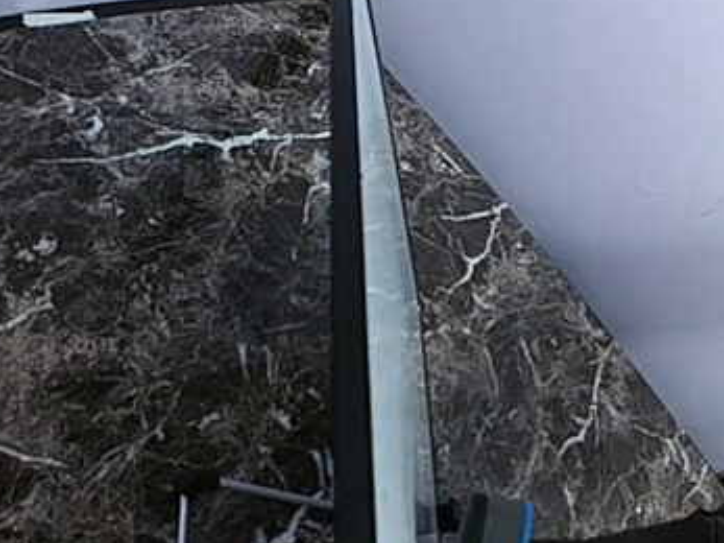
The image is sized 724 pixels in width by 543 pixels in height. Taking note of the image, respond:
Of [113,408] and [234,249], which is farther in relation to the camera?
[234,249]

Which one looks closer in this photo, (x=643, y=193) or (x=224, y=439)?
(x=224, y=439)

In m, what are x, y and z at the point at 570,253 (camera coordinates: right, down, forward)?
(0.230, -0.021, 0.769)

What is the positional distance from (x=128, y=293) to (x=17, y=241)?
0.069 m

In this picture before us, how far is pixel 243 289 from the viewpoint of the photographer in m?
0.436

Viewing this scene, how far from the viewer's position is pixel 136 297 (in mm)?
384

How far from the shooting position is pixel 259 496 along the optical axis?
358 mm

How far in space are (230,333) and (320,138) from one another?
0.737 feet

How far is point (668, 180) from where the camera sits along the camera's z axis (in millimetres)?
683

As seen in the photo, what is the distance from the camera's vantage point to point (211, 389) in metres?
0.381

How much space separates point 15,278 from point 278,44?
1.197 ft

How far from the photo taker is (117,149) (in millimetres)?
439

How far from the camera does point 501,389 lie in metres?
0.530

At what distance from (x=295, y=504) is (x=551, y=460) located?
9.20 inches

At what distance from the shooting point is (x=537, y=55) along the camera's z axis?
2.342 feet

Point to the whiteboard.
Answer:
(391,324)

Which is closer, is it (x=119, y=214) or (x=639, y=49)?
(x=119, y=214)

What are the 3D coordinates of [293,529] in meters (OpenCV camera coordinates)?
(-0.036, 0.135, 0.359)
